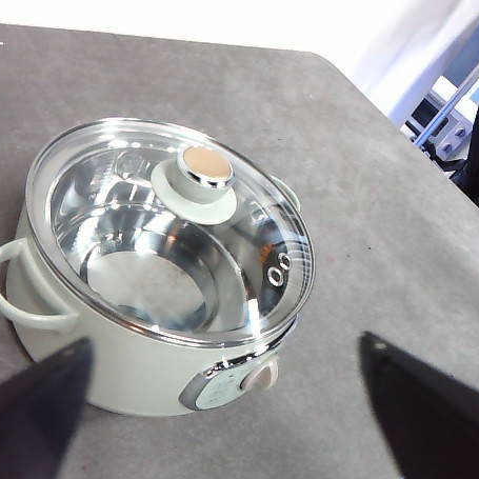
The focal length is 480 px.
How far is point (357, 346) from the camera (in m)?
0.567
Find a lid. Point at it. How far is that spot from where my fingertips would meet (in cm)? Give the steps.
Where the fingertips would meet: pixel (226, 349), depth ≈ 13.3 cm
Lid: pixel (157, 223), depth ≈ 48.7 cm
Ahead = object depth − fingertip depth = 48.7 − 13.3 = 35.4 cm
Right of the fingertips ≈ -7.1 cm
Down from the fingertips ≈ -5.7 cm
Straight-line distance = √(ahead² + right² + down²) = √(35.4² + (-7.1)² + (-5.7)²) = 36.6 cm
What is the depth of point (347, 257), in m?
0.671
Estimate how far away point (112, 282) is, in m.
0.456
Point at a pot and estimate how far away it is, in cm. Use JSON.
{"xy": [159, 247], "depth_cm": 50.3}
